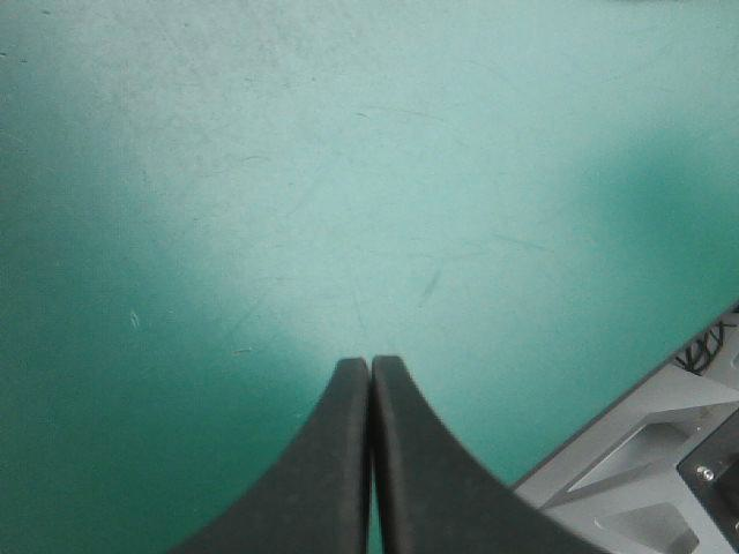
Input: How far off is point [40, 476] from whoever took this picture (mm)? Answer in JSON.
Output: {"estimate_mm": 250}
Input: Say the depth of point [576, 83]. Use mm. Answer in JSON.
Output: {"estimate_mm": 329}
Input: From this vantage point, how far off is point [621, 45] (mm)? Answer in JSON.
Output: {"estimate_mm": 338}
Input: how far is it point [576, 83] to point [621, 45]
Use mm. Answer in JSON.
Output: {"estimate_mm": 40}
Input: Find the depth of point [268, 332]. Use mm. Answer in JSON.
Output: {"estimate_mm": 276}
Input: What is the distance between the camera and point [281, 193] (mm)? Answer in JSON.
Output: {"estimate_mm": 291}
Input: How far back from the lens is point [68, 73] (mm)? Answer in JSON.
Output: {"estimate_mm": 287}
